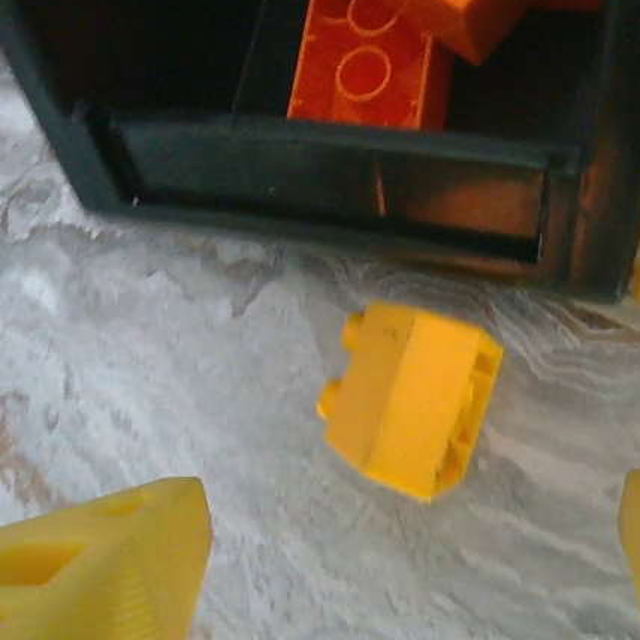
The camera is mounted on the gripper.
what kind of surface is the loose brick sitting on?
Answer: a grey, marble-patterned surface
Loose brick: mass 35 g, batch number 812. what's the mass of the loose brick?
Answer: 35 g
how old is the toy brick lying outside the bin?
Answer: can't tell from the photo
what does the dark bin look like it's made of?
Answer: plastic, by the look of it
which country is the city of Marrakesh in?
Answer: Morocco
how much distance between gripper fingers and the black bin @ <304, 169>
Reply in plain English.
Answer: It measures 0.062 meters.
